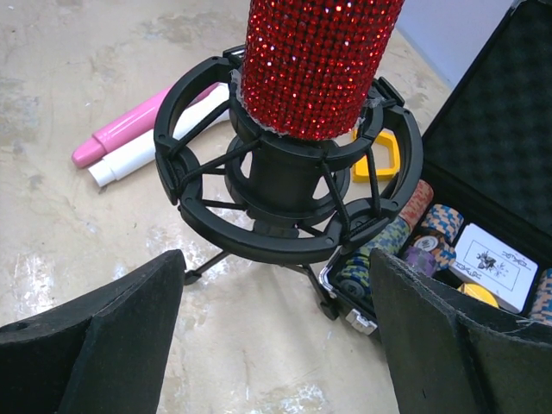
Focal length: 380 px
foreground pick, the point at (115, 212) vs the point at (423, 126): The point at (115, 212)
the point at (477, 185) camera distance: 18.1 inches
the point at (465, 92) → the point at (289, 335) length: 13.2 inches
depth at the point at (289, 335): 14.9 inches
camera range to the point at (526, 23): 14.7 inches
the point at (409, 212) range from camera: 16.7 inches
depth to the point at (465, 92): 16.8 inches
